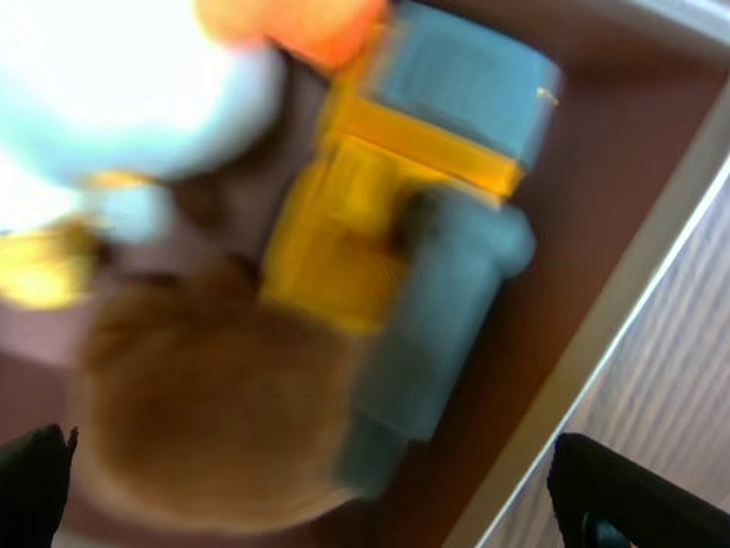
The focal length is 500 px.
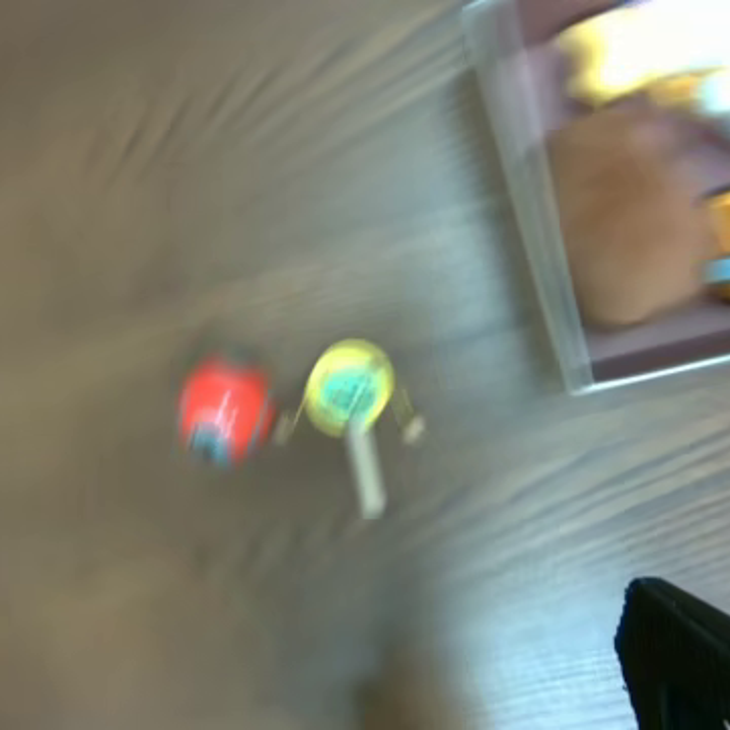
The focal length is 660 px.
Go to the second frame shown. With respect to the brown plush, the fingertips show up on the left side of the frame.
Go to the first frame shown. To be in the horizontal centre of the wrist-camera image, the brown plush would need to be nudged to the right.
